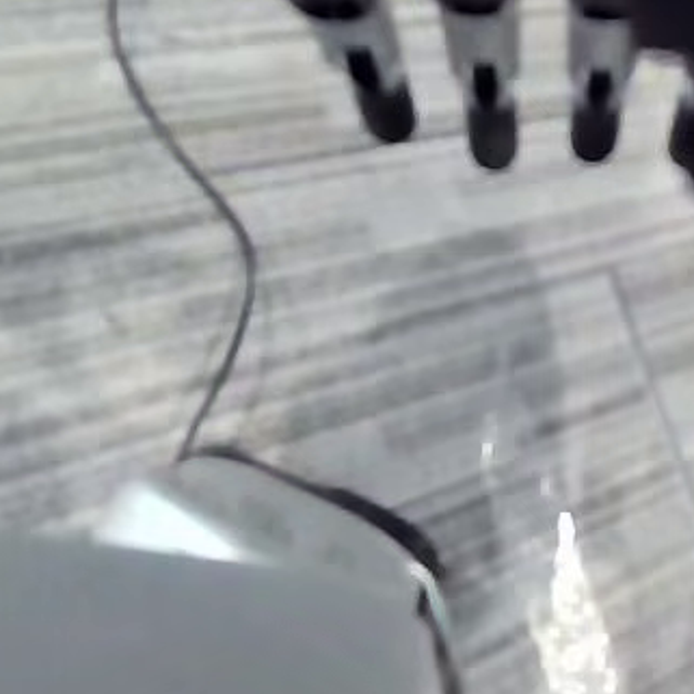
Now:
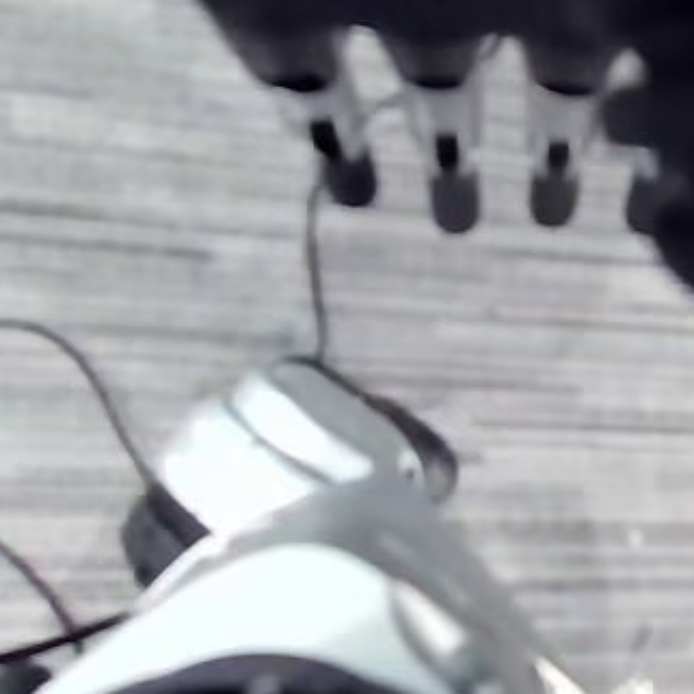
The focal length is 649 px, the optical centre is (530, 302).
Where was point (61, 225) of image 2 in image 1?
out of view
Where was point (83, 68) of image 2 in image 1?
out of view
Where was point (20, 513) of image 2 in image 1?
out of view
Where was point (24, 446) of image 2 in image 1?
out of view
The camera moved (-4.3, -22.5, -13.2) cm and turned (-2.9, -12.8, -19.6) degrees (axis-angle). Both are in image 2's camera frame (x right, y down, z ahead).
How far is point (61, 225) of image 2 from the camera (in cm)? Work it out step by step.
Same point in image 1: out of view, so can't triangulate
Depth ≈ 61.1 cm
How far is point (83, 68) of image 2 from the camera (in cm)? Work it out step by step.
Same point in image 1: out of view, so can't triangulate
Depth ≈ 62.8 cm
